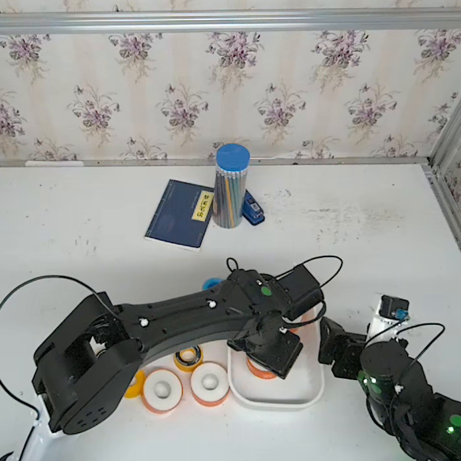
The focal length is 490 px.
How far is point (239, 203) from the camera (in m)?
1.051
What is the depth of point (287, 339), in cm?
77.1
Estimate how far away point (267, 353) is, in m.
0.750
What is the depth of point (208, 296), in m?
0.587
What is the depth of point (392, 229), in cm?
111.5
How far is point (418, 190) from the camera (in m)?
1.196
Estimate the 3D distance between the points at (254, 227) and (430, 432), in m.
0.582
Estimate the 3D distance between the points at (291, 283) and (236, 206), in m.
0.380
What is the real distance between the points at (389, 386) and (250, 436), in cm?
31.3
